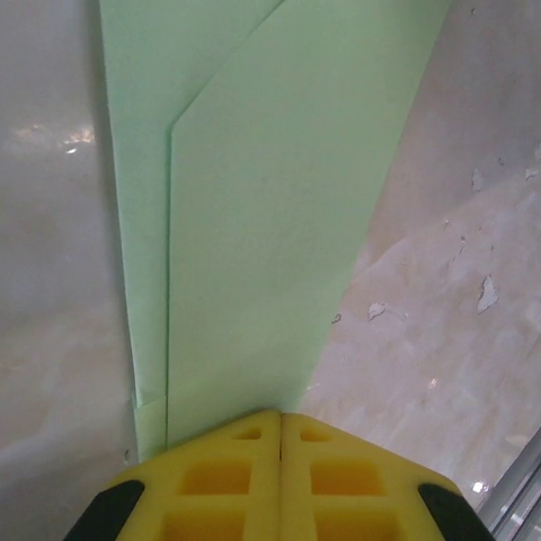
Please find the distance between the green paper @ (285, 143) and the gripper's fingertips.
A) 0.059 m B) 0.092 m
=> A
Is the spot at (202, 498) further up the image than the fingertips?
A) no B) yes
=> A
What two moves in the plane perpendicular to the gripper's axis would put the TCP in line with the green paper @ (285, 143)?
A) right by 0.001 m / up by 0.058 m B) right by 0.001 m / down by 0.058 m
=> A
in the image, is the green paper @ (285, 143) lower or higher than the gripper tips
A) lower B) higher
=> B
